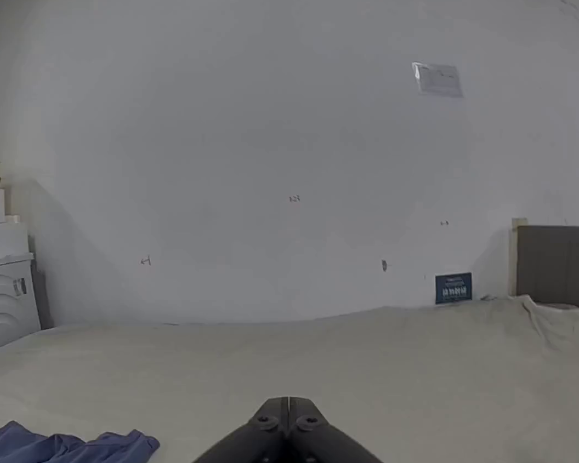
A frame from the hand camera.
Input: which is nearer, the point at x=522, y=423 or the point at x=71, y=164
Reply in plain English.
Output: It's the point at x=522, y=423.
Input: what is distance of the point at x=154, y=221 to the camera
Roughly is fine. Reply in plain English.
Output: Somewhere near 121cm.
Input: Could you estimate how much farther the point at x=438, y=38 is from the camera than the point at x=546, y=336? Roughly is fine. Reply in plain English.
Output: The point at x=438, y=38 is 55cm farther back.
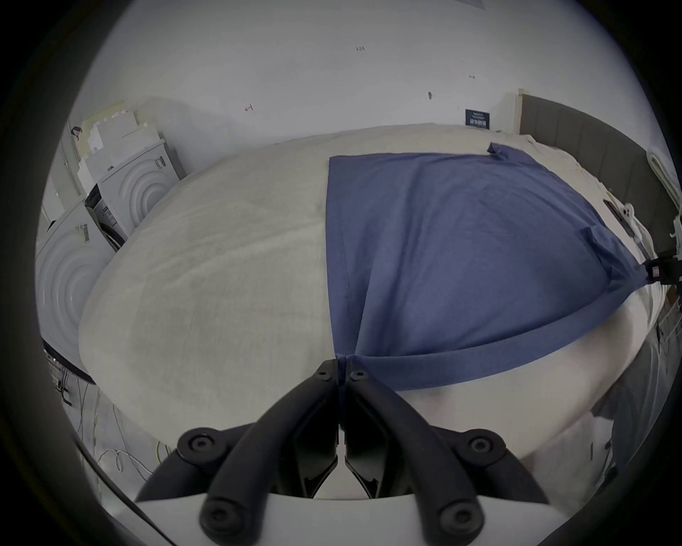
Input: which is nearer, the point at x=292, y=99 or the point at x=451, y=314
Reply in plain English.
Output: It's the point at x=451, y=314.
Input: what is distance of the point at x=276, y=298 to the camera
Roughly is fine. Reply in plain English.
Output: Somewhere near 20cm.
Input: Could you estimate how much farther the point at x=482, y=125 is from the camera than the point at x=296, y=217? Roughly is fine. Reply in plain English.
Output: The point at x=482, y=125 is 48cm farther back.
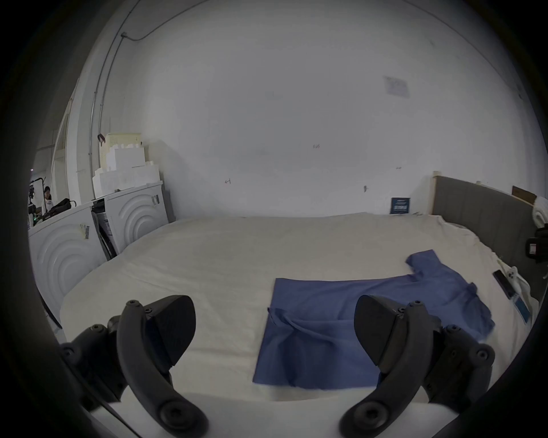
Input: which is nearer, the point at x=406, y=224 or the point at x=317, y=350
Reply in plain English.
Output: It's the point at x=317, y=350.
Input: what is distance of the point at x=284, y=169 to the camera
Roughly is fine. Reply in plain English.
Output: Somewhere near 104cm.
